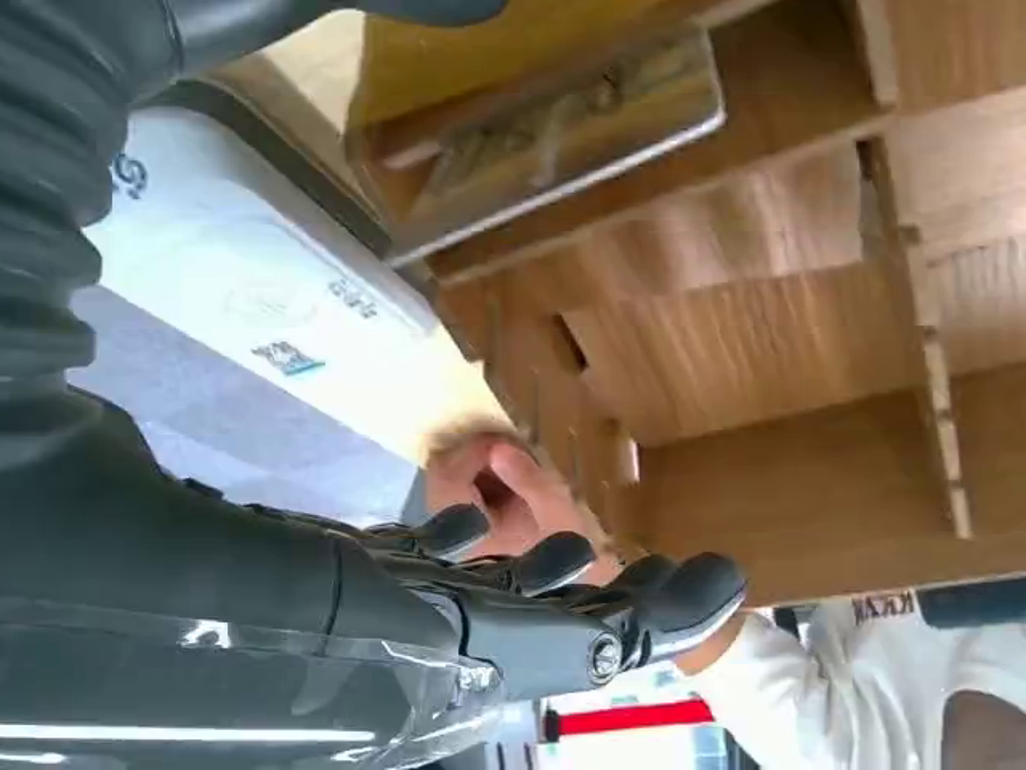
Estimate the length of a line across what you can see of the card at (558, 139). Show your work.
Actual size ≈ 5.5 cm
Edge pixels: (411, 206), (717, 68)
Size in the image = √((717 - 411)² + (206 - 68)²) = 336 px
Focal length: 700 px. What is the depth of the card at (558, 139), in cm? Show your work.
Distance from the camera = focal length · actual size / size in the image = 700 · 5.5 / 336 = 11.5 cm
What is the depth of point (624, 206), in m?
0.141
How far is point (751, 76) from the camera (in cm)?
14.1
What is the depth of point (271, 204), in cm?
20.9
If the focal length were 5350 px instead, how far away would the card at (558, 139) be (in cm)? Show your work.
Distance from the camera = focal length · actual size / size in the image = 5350 · 5.5 / 336 = 87.6 cm
